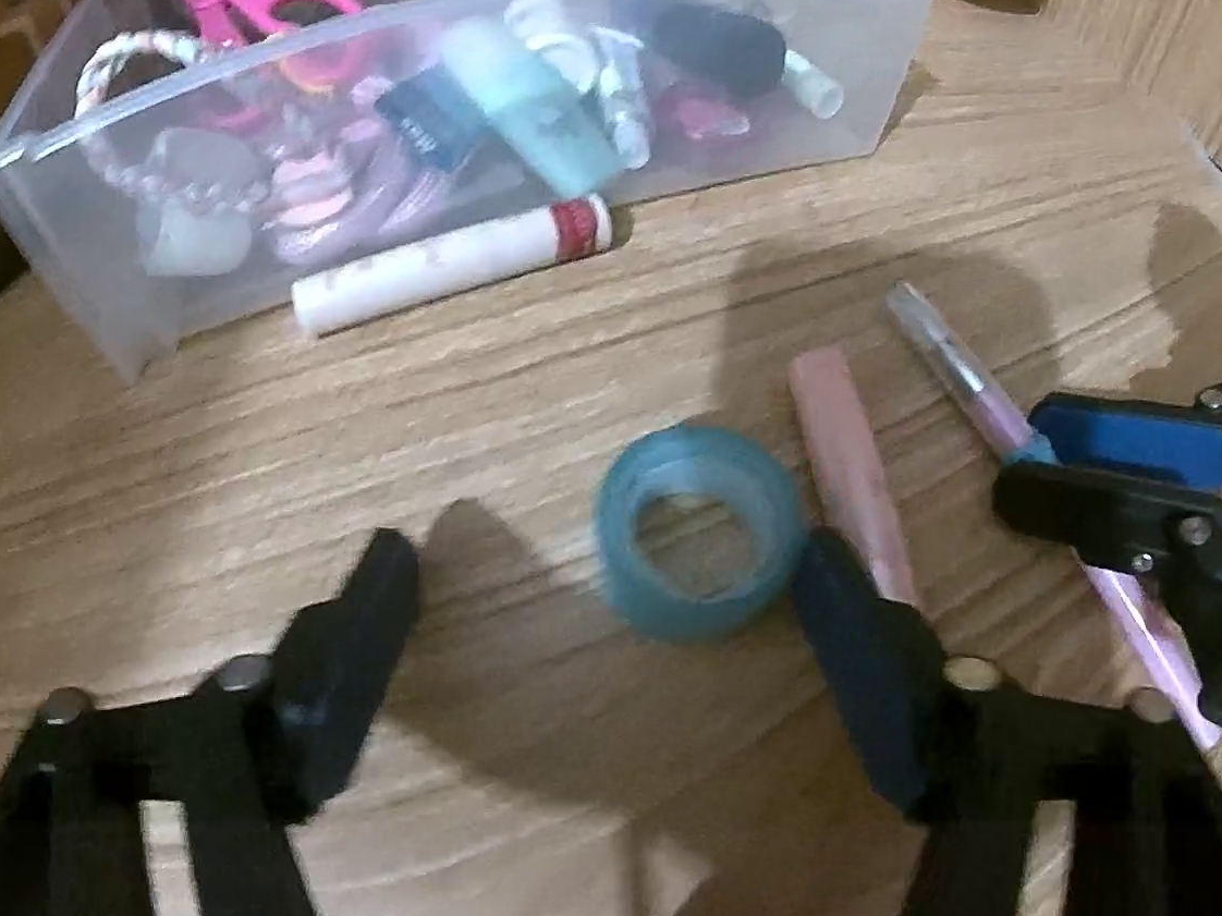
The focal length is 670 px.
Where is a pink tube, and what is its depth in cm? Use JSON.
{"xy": [853, 472], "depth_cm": 13.0}
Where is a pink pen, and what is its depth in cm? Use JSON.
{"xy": [989, 395], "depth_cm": 14.0}
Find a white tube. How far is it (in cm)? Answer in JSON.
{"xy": [455, 265], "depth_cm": 16.1}
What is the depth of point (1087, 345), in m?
0.166
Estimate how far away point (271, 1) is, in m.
0.172
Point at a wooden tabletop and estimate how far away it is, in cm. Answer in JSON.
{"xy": [118, 493], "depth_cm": 13.0}
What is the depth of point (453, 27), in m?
0.123
